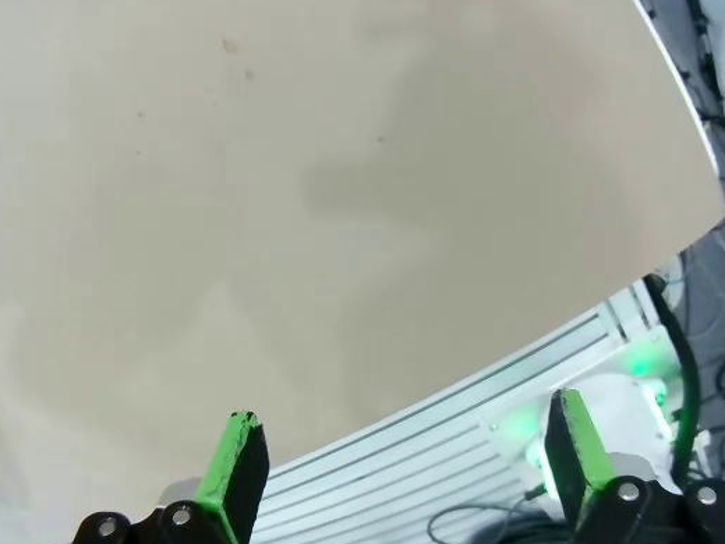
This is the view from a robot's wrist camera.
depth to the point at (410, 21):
11 in
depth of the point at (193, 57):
11 in
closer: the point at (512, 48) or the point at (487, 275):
the point at (512, 48)
